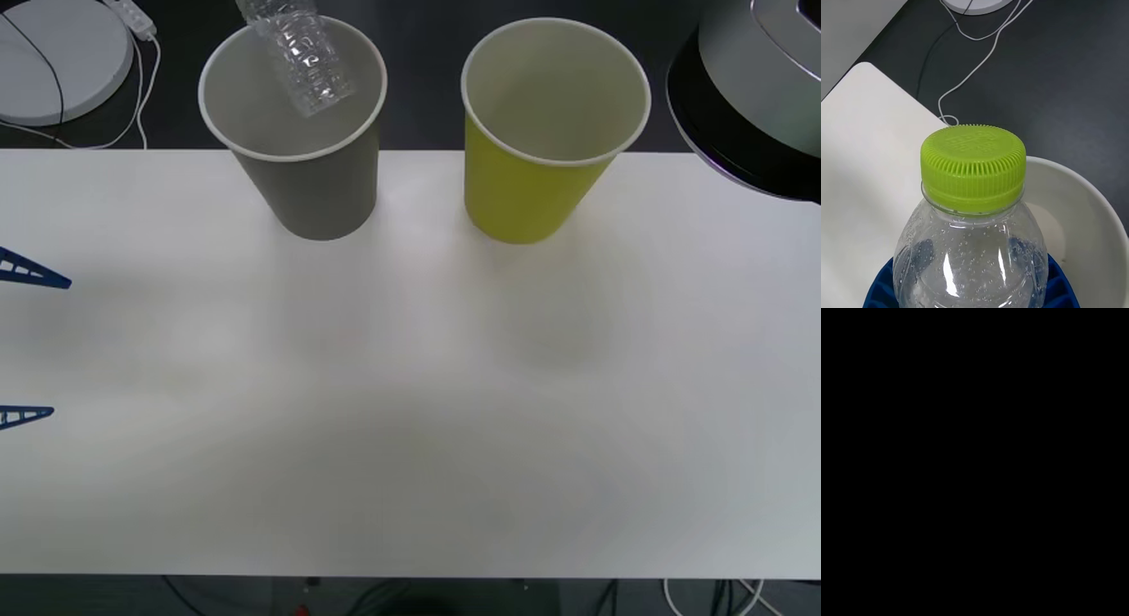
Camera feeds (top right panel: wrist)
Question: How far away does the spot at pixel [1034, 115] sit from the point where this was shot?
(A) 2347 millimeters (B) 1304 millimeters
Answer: B

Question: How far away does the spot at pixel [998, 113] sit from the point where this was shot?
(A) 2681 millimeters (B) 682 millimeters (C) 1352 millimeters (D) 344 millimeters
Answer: C

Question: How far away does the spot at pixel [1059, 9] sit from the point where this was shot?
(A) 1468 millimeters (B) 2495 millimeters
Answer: A

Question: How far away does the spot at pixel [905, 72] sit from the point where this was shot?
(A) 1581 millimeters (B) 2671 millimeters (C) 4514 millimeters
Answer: A

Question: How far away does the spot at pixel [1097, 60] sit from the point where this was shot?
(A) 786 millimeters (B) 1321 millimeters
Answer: B

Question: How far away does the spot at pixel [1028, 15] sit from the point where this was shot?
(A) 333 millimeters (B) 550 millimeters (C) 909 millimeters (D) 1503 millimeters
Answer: D

